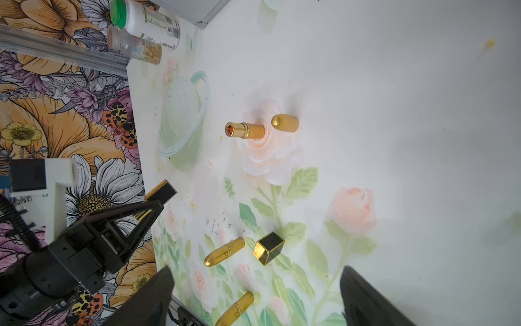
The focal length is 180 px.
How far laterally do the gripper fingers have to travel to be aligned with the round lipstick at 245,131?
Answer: Left: 1.6 cm
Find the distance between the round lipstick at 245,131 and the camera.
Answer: 23.2 cm
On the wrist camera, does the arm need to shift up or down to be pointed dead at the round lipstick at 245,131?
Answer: Up
